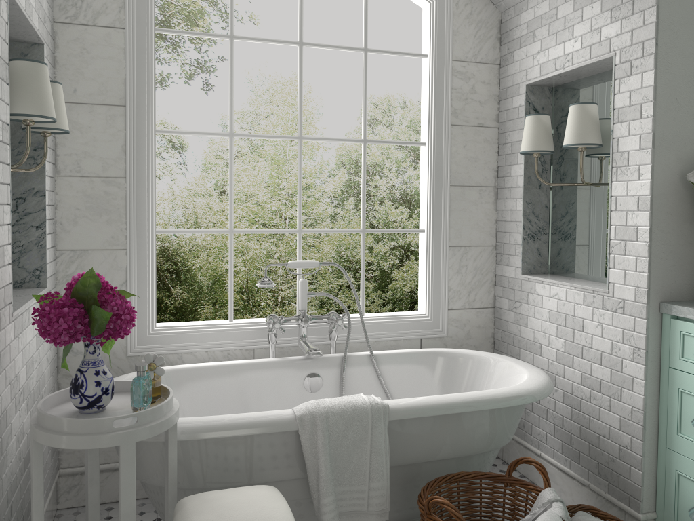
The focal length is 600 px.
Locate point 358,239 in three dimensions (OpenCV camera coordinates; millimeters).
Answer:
(165, 58, 8850)

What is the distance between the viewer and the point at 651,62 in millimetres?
2564

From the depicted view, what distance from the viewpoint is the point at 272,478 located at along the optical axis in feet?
7.61

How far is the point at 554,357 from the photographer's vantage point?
3.20 meters

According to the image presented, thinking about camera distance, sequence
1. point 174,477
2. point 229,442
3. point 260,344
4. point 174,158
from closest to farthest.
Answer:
point 174,477 < point 229,442 < point 260,344 < point 174,158

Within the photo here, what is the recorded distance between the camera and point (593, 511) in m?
2.58

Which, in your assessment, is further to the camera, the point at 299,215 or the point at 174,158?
the point at 174,158

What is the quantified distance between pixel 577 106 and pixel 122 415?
7.81ft

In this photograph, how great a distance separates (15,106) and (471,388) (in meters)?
2.48

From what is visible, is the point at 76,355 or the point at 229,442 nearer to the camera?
the point at 229,442

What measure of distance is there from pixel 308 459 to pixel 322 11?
7.47 meters

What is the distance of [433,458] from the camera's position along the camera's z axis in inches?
99.5

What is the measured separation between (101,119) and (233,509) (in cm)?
204

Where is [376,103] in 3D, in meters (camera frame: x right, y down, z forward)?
(0.43, -1.94, 8.84)

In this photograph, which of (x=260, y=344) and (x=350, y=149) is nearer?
(x=260, y=344)

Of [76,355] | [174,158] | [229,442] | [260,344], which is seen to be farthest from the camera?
[174,158]

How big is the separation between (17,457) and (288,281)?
6.44 metres

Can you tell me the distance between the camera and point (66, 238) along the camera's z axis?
299 cm

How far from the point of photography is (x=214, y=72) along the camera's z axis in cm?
812

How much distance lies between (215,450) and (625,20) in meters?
2.53

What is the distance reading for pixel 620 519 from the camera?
9.04 feet

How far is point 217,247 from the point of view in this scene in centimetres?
823

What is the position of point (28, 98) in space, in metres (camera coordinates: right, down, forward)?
(-1.12, -0.48, 2.12)
